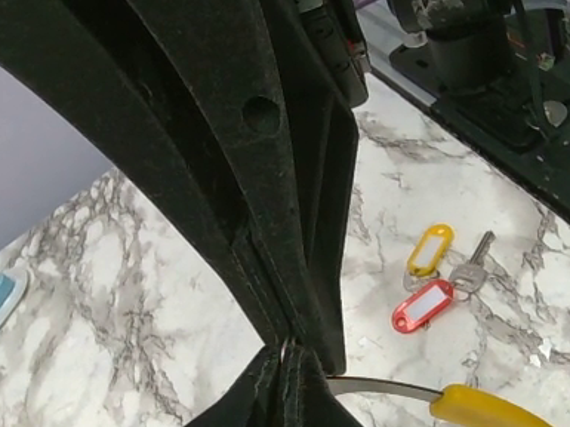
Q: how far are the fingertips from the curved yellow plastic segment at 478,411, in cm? 6.2 cm
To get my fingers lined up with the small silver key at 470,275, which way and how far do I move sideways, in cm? 12.0 cm right
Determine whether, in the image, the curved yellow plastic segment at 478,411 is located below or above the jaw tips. below
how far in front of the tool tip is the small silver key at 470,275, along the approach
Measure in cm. 18.7 cm
